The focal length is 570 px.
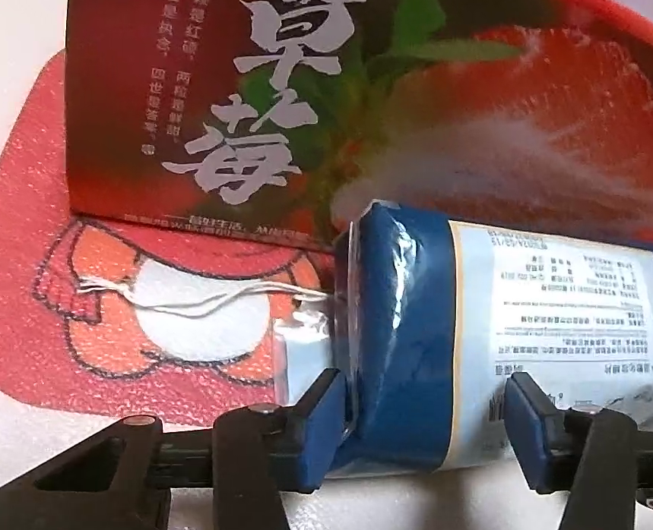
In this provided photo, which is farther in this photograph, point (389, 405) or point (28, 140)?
point (28, 140)

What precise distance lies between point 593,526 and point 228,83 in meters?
0.130

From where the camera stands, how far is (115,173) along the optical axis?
170 mm

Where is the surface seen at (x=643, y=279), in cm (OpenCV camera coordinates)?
(11.0, 0.6, 17.7)

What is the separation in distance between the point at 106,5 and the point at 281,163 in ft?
0.233

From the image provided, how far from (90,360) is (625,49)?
0.590 feet

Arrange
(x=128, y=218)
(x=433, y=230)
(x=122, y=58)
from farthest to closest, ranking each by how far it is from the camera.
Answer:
(x=128, y=218)
(x=433, y=230)
(x=122, y=58)

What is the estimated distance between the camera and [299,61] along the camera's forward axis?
13.8 cm

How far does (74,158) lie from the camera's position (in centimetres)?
16.4

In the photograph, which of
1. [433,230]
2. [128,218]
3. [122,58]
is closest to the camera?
[122,58]

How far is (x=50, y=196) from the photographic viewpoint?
0.617 ft

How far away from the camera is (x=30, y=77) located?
0.213 meters

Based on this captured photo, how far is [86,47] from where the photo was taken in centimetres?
13.1

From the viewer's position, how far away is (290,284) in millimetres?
199

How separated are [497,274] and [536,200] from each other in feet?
0.138

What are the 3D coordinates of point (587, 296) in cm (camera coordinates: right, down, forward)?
(8.2, 1.0, 16.6)

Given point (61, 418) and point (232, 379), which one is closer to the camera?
point (61, 418)

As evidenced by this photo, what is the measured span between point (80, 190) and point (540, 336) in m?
0.153

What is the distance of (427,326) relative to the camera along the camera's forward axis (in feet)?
0.479

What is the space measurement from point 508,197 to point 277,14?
10.1 centimetres

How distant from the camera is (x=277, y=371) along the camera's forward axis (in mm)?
181

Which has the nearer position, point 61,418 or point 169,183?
point 61,418

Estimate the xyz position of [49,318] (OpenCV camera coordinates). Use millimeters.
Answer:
(-89, 17, 165)
